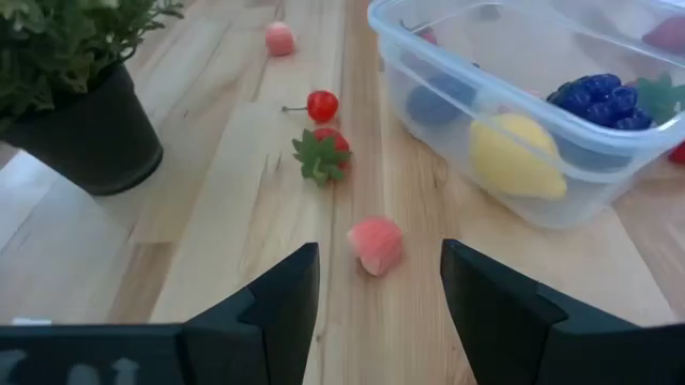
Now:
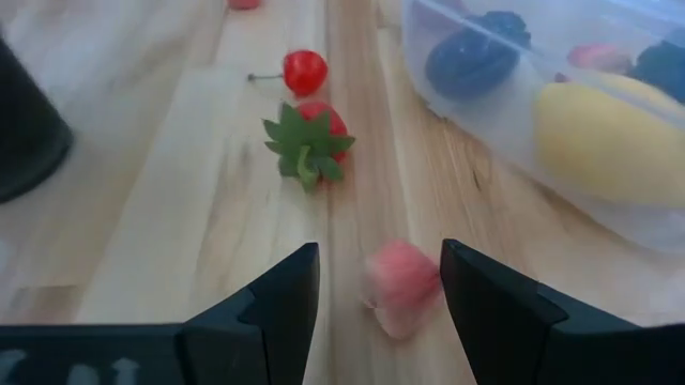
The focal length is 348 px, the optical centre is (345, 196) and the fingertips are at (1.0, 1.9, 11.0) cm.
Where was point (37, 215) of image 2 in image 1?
[144, 200]
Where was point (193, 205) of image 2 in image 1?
[243, 197]
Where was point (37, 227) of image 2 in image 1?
[145, 207]
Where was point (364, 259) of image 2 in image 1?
[354, 229]
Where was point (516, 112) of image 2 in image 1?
[459, 137]
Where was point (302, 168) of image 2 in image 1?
[316, 172]
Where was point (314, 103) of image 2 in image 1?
[325, 128]
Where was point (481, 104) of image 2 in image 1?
[443, 131]
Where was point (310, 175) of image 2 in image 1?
[322, 176]
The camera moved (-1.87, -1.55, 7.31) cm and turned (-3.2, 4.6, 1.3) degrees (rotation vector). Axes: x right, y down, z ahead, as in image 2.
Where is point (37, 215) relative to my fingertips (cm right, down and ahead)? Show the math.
Match in image 1: (144, 200)
Lens distortion: small
With the camera's turn undone = (144, 200) rotated by (3.2, -4.6, -1.3) degrees = (105, 185)
Disparity in x = 105 - 37 = 68 px
Pixels from centre = 105 - 345 = -240 px
Depth = (focal length * move right - pixels from centre * move ahead) / disparity = (348 * (-1.87) - (-240) * 7.31) / 68 = (-650.76 - (-1754.4)) / 68 = 1103.64 / 68 = 16.2 cm
Right of the camera ≈ -14.5 cm
Down from the camera ≈ 0.9 cm
Offset = (right, down, depth) - fingertips = (-14.5, 0.9, 16.2) - (1.0, 1.9, 11.0) = (-15.5, -1.0, 5.2) cm
Is that point where the fingertips would close? no
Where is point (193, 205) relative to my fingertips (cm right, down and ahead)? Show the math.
Match in image 1: (243, 197)
Lens distortion: small
With the camera's turn undone = (243, 197) rotated by (3.2, -4.6, -1.3) degrees = (212, 180)
Disparity in y = 180 - 205 = -25 px
Pixels from centre = 180 - 196 = -16 px
Depth = (focal length * move down - pixels from centre * move ahead) / disparity = (348 * (-1.55) - (-16) * 7.31) / (-25) = (-539.4 - (-116.96)) / (-25) = -422.44 / (-25) = 16.9 cm
Right of the camera = (x - centre x) * depth / focal length = (193 - 345) * 16.9 / 348 = -7.4 cm
Down from the camera = (y - centre y) * depth / focal length = (205 - 196) * 16.9 / 348 = 0.4 cm
Offset = (right, down, depth) - fingertips = (-7.4, 0.4, 16.9) - (1.0, 1.9, 11.0) = (-8.4, -1.5, 5.9) cm
Is that point where the fingertips would close? no
